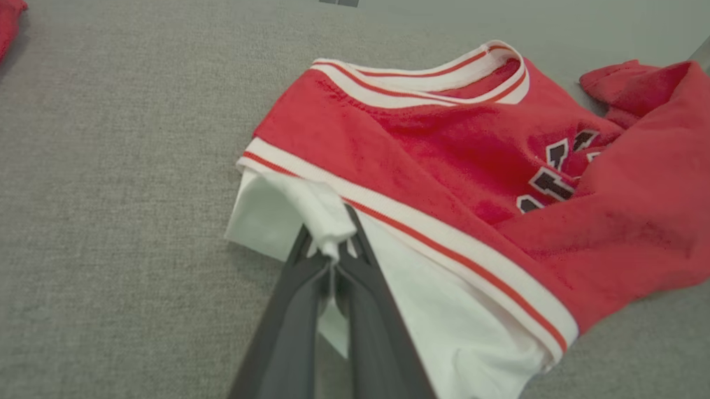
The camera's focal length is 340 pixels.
[INFO] depth at point column 531, row 257: 14.1 centimetres
[INFO] depth at point column 648, row 284: 15.0 centimetres
[INFO] depth at point column 105, row 86: 17.2 centimetres
[INFO] depth at point column 463, row 329: 12.9 centimetres
